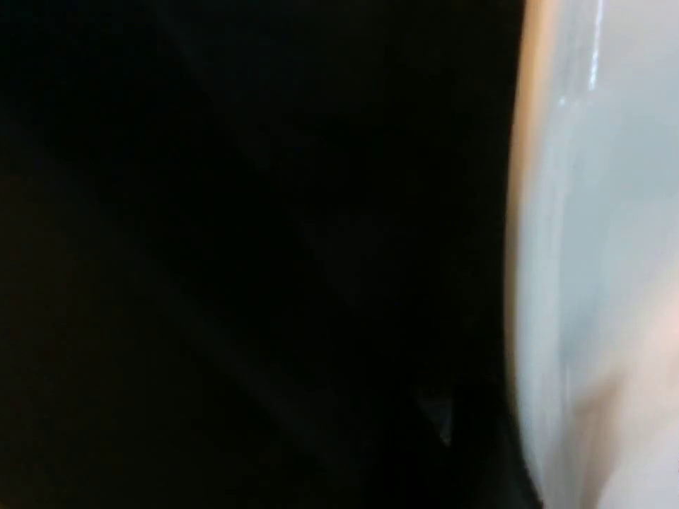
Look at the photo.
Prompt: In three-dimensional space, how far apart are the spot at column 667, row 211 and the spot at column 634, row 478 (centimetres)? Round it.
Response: About 7 cm, straight-line.

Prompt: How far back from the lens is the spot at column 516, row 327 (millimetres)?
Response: The spot at column 516, row 327 sits about 136 mm away.

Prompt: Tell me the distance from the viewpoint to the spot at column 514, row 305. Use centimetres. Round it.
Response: It's 13 cm away.

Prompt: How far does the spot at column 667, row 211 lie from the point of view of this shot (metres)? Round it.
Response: About 0.14 m from the camera.

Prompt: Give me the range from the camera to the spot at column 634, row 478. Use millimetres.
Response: It's roughly 153 mm from the lens.

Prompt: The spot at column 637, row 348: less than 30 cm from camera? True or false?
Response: True

